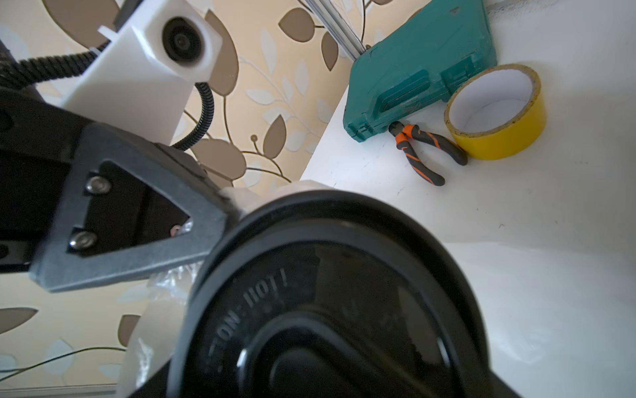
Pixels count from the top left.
the point at column 239, row 113 depth beyond the point at column 488, row 153 (inches) ... 10.9
the tape roll located at column 499, row 138 camera range (inches) ... 9.5
range to the point at column 261, row 187 (inches) ... 24.4
